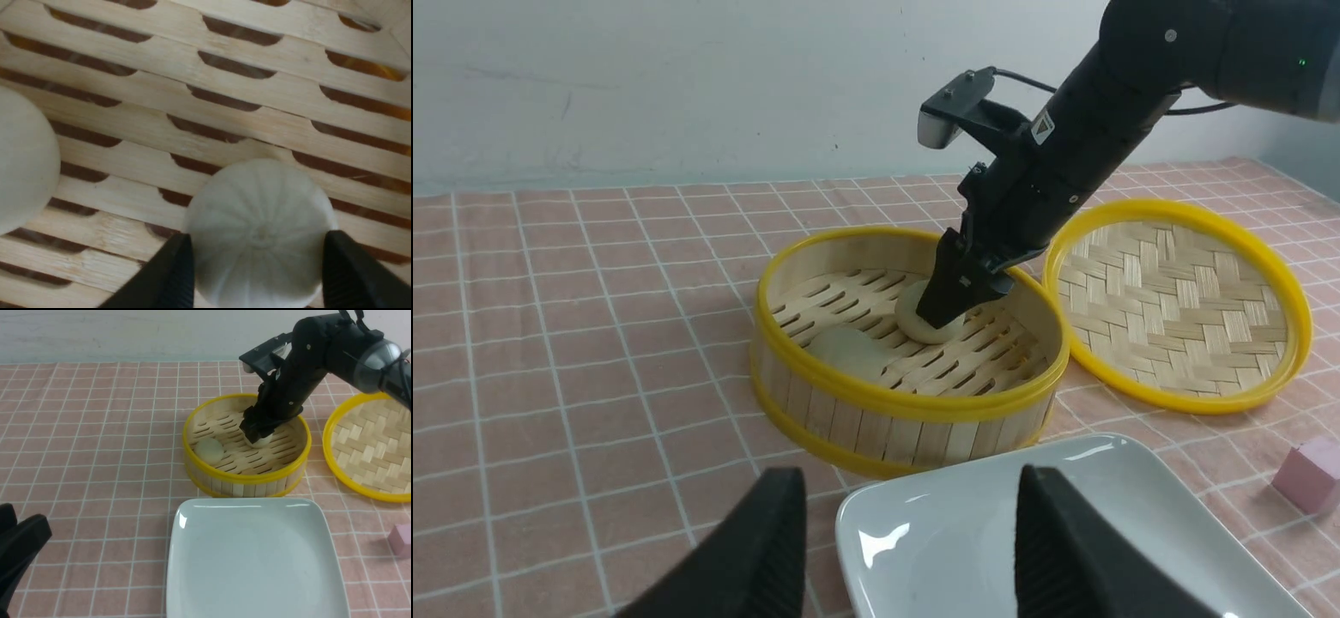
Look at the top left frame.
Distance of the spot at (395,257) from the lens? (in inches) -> Approximately 5.5 inches.
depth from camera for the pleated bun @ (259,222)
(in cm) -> Approximately 11.0 centimeters.
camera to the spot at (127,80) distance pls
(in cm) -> Approximately 15.1 centimeters.
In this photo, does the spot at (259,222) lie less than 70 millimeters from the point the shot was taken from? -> No.
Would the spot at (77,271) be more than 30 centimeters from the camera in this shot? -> No.
